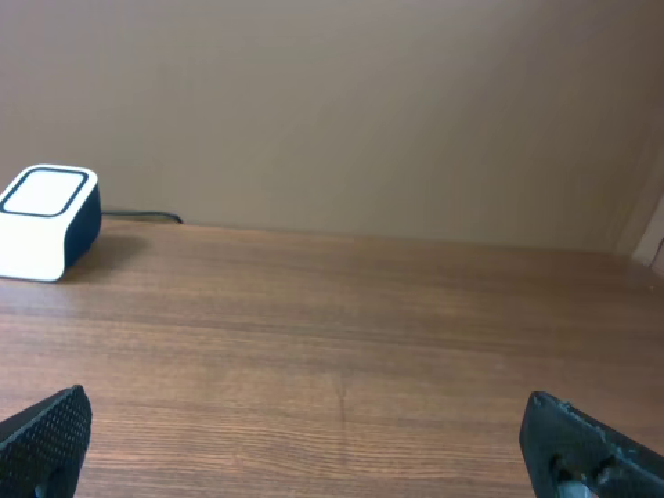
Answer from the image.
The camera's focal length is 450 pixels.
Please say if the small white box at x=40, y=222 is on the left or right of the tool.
Left, that's it.
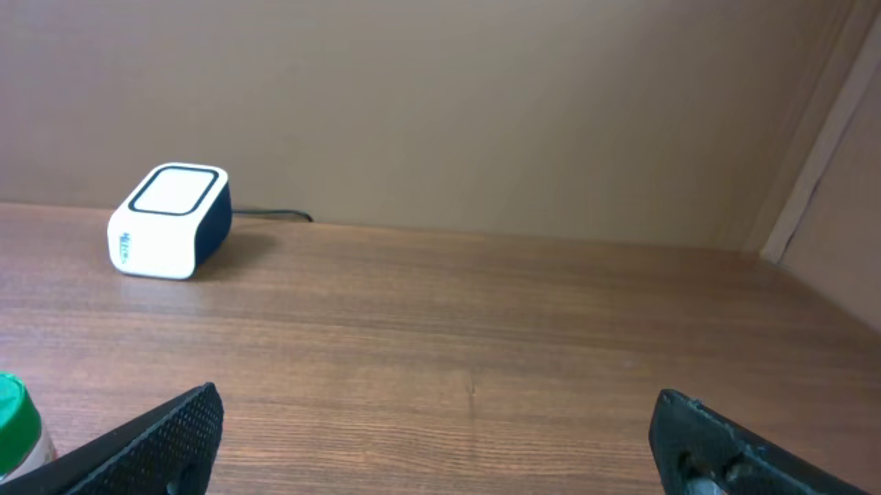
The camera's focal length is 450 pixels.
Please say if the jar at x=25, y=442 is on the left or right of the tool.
Left, that's it.
